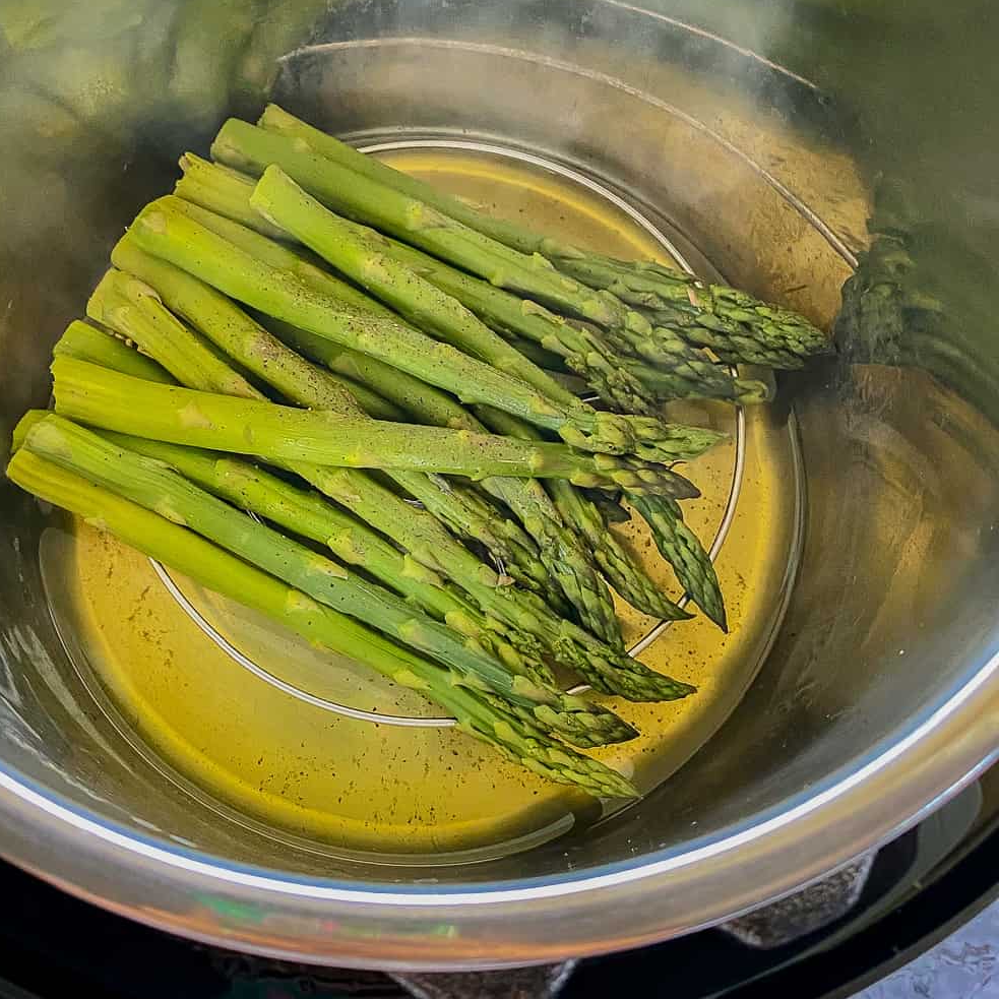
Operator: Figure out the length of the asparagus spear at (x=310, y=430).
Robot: About 155 millimeters.
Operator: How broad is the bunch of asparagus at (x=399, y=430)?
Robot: About 120 millimeters.
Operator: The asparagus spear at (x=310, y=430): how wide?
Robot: About 12 millimeters.
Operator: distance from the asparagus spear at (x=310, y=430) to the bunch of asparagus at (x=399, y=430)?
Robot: About 22 millimeters.
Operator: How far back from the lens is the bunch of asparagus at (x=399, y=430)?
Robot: About 338 millimeters.
